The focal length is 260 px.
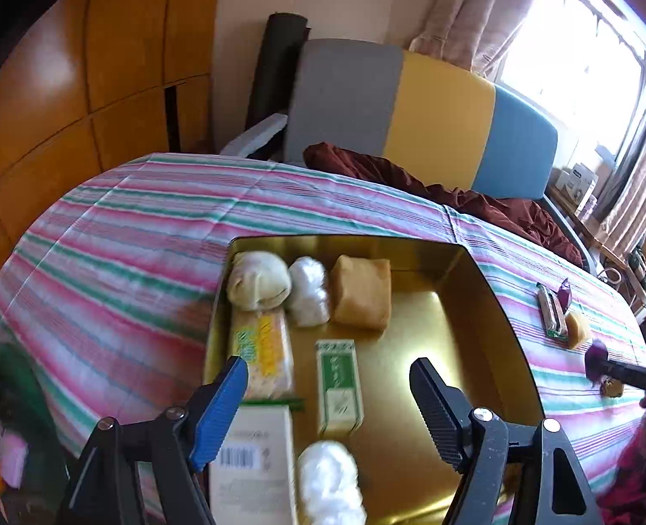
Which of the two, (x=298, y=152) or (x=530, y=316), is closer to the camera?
(x=530, y=316)

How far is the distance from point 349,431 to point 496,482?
0.515 ft

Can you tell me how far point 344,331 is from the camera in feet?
0.815

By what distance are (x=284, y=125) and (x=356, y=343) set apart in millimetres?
902

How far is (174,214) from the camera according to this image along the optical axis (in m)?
0.360

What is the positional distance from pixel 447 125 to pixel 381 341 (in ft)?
2.956

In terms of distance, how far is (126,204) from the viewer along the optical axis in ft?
1.231

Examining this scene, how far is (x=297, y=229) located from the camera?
1.165 feet

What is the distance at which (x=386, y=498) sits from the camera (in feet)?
0.453

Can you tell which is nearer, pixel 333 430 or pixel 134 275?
pixel 333 430

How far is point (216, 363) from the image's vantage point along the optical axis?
0.579 feet

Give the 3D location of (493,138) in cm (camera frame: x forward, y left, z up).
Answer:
(77.5, -65.0, 49.8)

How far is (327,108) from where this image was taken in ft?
2.792

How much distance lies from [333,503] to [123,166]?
0.758 m

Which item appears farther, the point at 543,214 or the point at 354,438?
the point at 543,214

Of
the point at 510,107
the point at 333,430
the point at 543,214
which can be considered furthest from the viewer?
the point at 510,107

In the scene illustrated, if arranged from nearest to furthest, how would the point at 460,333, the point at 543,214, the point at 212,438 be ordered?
the point at 212,438, the point at 460,333, the point at 543,214

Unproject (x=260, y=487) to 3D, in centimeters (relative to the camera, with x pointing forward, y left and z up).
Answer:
(10.3, 3.6, -12.4)

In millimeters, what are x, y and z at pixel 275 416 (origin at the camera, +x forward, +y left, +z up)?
(136, 29, -92)

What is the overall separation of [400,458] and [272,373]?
0.130 meters

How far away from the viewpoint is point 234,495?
0.096m

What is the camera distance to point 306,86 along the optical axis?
0.819 m

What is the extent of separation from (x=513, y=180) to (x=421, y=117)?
1.513 ft
